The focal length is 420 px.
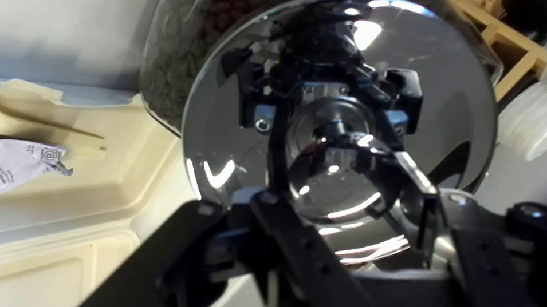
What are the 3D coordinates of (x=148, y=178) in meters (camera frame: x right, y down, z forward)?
(-0.116, 0.023, 0.389)

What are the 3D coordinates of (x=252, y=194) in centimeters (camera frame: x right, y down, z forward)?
(-0.7, 1.3, 13.2)

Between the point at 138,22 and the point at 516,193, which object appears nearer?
the point at 138,22

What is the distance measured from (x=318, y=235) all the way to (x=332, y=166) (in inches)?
2.15

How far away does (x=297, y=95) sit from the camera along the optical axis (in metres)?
0.166

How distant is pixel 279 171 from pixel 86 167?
0.819ft

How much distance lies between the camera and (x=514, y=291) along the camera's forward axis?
8.3cm

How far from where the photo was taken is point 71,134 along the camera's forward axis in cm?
30.0

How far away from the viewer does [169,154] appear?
37.8 cm

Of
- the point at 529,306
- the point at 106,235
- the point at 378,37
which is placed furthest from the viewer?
the point at 106,235

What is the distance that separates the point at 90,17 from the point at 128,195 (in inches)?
7.41

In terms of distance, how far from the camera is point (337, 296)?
0.080 m

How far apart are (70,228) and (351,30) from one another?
11.25 inches

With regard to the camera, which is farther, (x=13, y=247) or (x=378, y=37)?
(x=13, y=247)

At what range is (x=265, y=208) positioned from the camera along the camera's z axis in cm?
12.1

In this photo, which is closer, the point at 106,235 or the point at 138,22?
the point at 138,22

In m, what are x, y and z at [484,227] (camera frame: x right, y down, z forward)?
(0.054, 0.019, 0.111)

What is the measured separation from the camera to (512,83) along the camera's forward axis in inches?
13.49

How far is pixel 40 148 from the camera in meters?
0.268

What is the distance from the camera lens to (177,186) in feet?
1.358

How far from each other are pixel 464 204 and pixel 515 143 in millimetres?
300

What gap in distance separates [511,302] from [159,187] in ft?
1.149

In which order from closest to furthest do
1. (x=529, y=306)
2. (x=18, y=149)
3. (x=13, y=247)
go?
(x=529, y=306) < (x=18, y=149) < (x=13, y=247)
